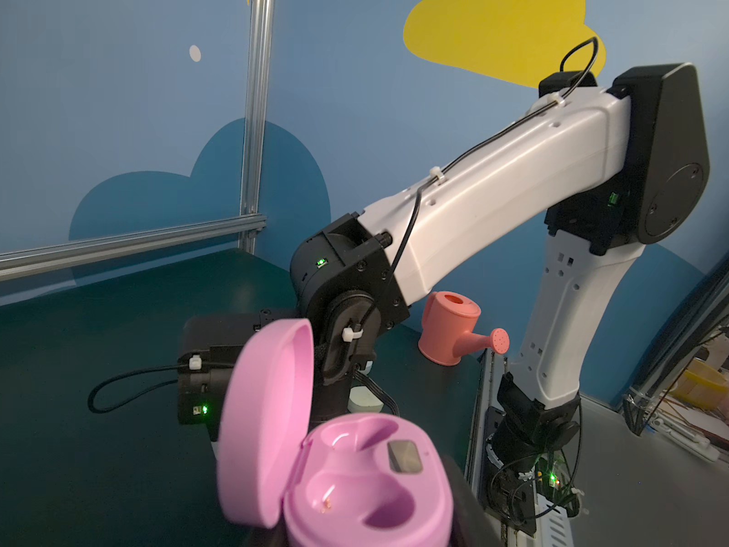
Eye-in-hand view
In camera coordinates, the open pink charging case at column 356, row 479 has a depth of 7.1 centimeters.
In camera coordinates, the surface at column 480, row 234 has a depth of 21.7 centimeters.
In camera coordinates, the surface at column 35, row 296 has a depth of 48.4 centimeters.
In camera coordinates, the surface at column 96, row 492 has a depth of 27.9 centimeters.
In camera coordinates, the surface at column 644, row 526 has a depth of 41.4 centimeters.
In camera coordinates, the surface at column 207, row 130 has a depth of 67.0 centimeters.
